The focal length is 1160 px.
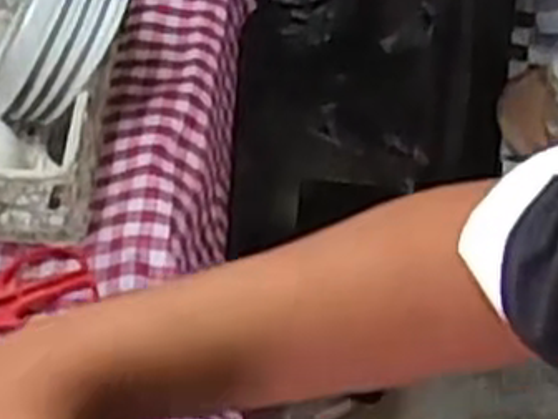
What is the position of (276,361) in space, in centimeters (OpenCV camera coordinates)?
(-0.1, 5.6, 43.4)

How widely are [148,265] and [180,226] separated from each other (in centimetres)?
5.0

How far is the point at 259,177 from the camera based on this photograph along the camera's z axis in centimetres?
146.9

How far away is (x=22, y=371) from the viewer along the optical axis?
0.38 m

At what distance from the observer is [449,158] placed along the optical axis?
137.5cm

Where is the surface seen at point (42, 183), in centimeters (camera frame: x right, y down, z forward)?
(-17.0, -1.9, 84.1)

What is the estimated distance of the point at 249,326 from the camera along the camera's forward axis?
1.391ft

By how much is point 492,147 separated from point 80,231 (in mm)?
657

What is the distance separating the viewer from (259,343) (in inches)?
16.80

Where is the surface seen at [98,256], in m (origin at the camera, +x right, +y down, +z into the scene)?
(-0.136, 0.035, 0.886)

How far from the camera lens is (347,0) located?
1306 mm

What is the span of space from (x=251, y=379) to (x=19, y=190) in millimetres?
468

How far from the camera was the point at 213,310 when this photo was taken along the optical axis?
41.6cm

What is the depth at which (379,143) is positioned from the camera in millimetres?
1344

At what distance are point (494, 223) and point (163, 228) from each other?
0.48 metres

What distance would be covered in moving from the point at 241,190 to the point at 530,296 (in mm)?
1056

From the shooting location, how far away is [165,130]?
3.162ft
